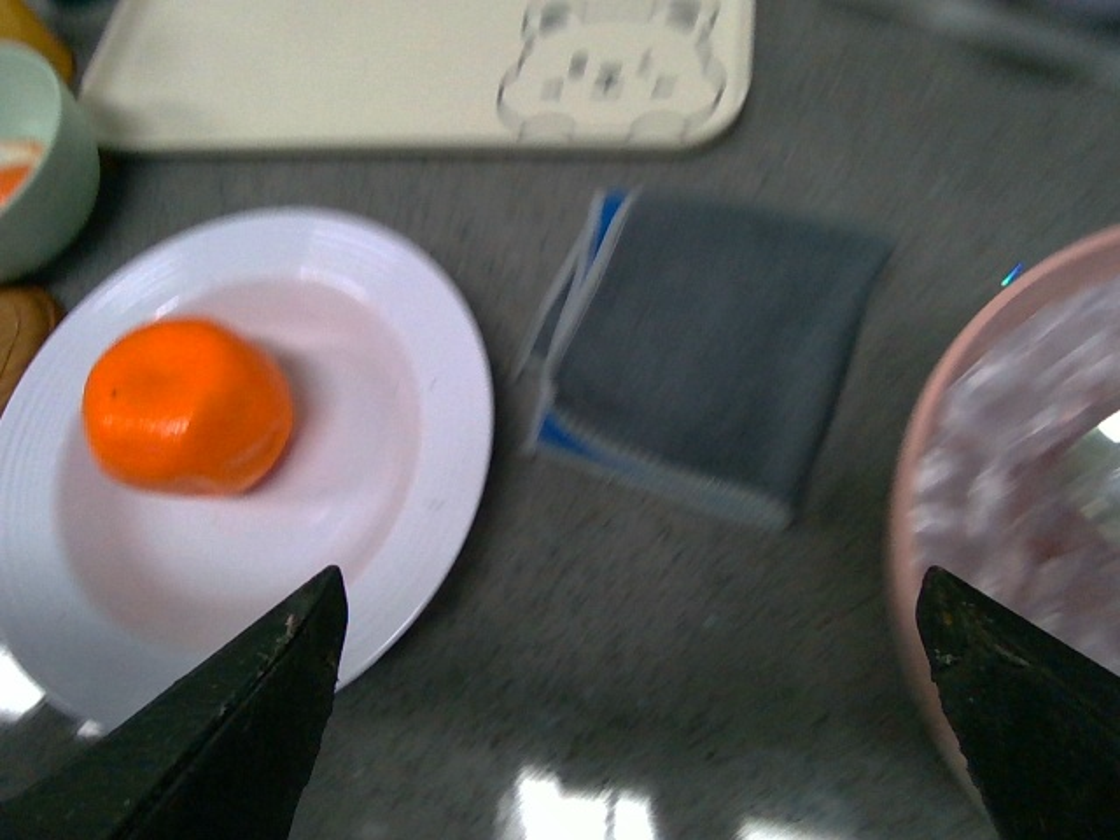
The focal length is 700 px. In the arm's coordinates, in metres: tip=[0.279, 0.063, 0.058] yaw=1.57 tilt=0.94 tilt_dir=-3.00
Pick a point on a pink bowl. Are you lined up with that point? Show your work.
Pink bowl: at (1087, 263)
Spot straight below the gripper: (668, 672)
Gap right in the image ≈ 0.122 m
Gap up in the image ≈ 0.098 m
Image right, in the arm's axes = (cos(yaw), sin(yaw)) = (cos(1.57), sin(1.57)) = (0.001, 1.000)
Image up, in the arm's axes = (-sin(yaw), cos(yaw)) = (-1.000, 0.001)
Move = gap right · image right + gap up · image up = 0.122 · (0.001, 1.000) + 0.098 · (-1.000, 0.001) = (-0.098, 0.122) m
New position = tip + move = (0.279, 0.063) + (-0.098, 0.122) = (0.181, 0.185) m
Distance to move = √((-0.098)² + 0.122²) = 0.156 m
Lined up (within 0.02 m)? 0.156 ≥ 0.02, so no
